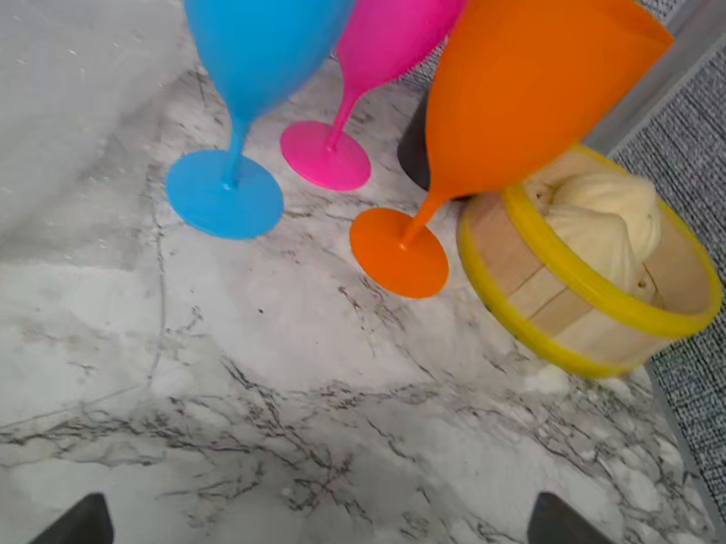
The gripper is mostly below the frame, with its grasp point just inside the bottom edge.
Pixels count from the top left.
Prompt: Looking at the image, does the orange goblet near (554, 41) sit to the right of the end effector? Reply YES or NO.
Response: YES.

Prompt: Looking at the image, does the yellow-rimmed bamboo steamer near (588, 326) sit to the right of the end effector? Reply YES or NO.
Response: YES.

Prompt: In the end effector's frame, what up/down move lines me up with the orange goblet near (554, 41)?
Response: The up/down move of the end effector in its own frame that lines it up with the orange goblet near (554, 41) is 9.1 cm up.

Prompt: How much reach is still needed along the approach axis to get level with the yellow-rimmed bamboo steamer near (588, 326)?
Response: About 16.0 cm along the axis.

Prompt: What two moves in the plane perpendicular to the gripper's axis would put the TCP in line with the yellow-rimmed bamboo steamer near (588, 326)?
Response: Move 15.9 cm to the right and 5.2 cm down.

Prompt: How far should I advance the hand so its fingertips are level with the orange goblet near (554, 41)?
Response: The orange goblet near (554, 41) is 13.1 cm ahead.

